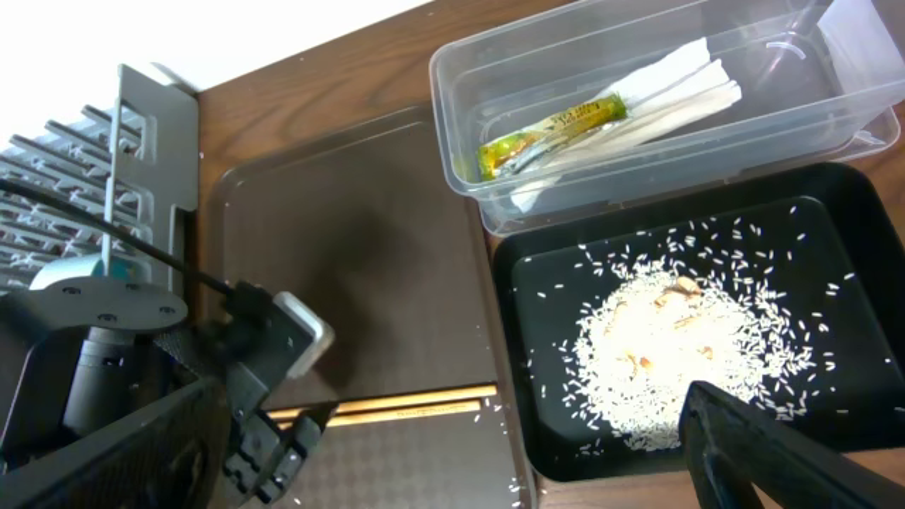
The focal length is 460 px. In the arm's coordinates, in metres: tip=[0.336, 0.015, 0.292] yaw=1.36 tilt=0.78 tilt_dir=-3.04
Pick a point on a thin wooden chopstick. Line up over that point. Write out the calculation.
Thin wooden chopstick: pixel (454, 395)
Where the gripper would land: (558, 402)
Offset right in the picture ~ -0.085 m
Offset up in the picture ~ 0.005 m
Picture right, in the arm's axes = (cos(yaw), sin(yaw)) = (cos(1.36), sin(1.36)) = (0.209, 0.978)
Picture up, in the arm's axes = (-sin(yaw), cos(yaw)) = (-0.978, 0.209)
Move = offset right * picture right + offset up * picture up = -0.085 * (0.209, 0.978) + 0.005 * (-0.978, 0.209) = (-0.023, -0.082) m
Target = tip + move = (0.336, 0.015) + (-0.023, -0.082) = (0.313, -0.067) m
Distance to move = sqrt((-0.023)**2 + (-0.082)**2) = 0.085 m
Lined up before the move (within 0.02 m)? 0.085 >= 0.02, so no
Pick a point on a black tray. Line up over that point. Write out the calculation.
Black tray: pixel (850, 245)
Where the gripper would land: (558, 402)
Offset right in the picture ~ 0.220 m
Offset up in the picture ~ 0.111 m
Picture right, in the arm's axes = (cos(yaw), sin(yaw)) = (cos(1.36), sin(1.36)) = (0.209, 0.978)
Picture up, in the arm's axes = (-sin(yaw), cos(yaw)) = (-0.978, 0.209)
Move = offset right * picture right + offset up * picture up = 0.220 * (0.209, 0.978) + 0.111 * (-0.978, 0.209) = (-0.063, 0.238) m
Target = tip + move = (0.336, 0.015) + (-0.063, 0.238) = (0.273, 0.253) m
Distance to move = sqrt((-0.063)**2 + 0.238**2) = 0.246 m
Lined up before the move (within 0.02 m)? 0.246 >= 0.02, so no
